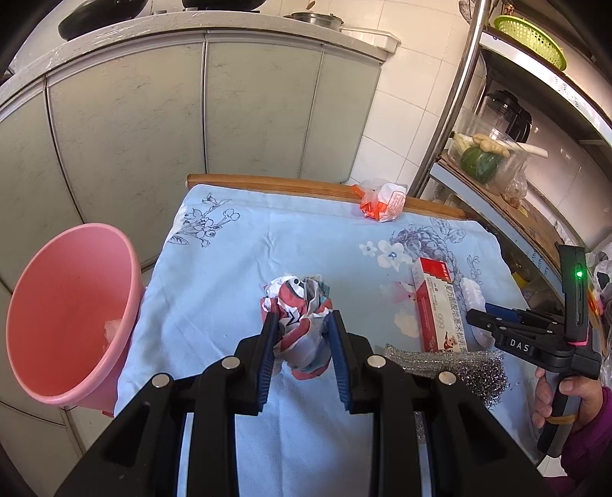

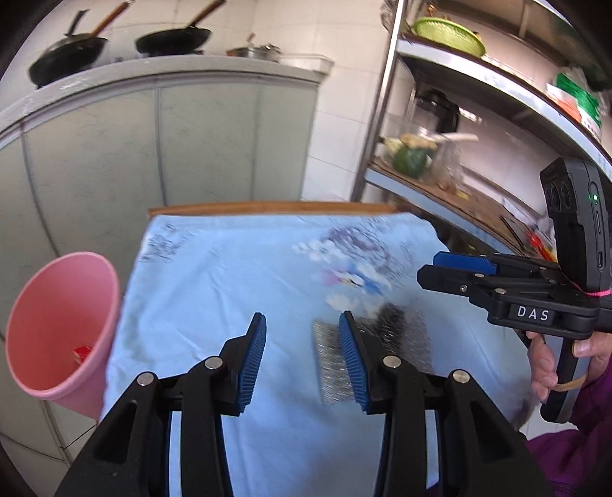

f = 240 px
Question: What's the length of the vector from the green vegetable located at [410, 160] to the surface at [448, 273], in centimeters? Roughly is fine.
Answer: 51

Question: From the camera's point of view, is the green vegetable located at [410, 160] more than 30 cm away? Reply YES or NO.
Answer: YES

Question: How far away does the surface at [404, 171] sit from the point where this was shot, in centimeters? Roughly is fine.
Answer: 56

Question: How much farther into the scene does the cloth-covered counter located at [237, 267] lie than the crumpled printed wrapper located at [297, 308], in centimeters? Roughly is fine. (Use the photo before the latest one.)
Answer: 10

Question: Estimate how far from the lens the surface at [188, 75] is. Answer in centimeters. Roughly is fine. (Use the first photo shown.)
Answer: 39

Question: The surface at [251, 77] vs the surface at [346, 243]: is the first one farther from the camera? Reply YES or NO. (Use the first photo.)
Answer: YES

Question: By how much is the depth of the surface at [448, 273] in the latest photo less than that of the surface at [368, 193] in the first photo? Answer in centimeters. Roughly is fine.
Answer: 14

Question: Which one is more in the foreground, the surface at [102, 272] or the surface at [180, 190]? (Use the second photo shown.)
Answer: surface at [102, 272]

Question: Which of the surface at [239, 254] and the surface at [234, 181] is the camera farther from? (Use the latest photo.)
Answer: surface at [234, 181]

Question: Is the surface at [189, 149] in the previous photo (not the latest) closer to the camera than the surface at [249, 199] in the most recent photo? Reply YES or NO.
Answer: YES

